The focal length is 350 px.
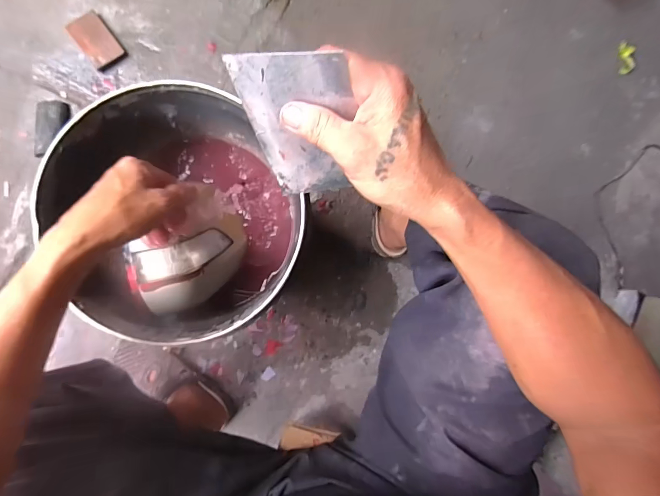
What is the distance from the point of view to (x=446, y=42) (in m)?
0.876

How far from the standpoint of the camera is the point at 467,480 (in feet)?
1.164

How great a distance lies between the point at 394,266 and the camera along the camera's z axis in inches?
31.19

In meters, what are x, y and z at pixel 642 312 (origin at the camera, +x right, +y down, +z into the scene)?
(0.389, 0.080, 0.444)

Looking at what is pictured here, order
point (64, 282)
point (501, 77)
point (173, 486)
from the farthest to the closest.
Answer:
1. point (501, 77)
2. point (173, 486)
3. point (64, 282)

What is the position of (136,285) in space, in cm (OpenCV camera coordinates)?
(-23.6, 4.5, 42.5)

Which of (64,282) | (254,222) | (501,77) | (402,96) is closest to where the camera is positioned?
(402,96)

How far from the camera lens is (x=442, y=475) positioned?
1.215 feet

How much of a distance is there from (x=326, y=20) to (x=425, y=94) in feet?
0.994

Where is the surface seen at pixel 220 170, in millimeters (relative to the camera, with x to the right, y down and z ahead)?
(-179, -128, 567)

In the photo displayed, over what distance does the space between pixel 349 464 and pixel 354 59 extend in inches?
17.17

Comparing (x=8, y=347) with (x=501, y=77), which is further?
(x=501, y=77)

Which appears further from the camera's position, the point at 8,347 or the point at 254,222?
the point at 254,222

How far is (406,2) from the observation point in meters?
0.880

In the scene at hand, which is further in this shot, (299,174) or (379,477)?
(379,477)

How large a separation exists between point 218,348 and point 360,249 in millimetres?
370

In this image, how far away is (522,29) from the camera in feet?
3.045

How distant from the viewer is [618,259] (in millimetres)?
884

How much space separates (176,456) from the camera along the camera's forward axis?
409 mm

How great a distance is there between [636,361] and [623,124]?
98.9 centimetres

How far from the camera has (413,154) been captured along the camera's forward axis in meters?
0.219

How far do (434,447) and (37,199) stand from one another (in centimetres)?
50.6

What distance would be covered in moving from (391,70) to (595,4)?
116.4 cm
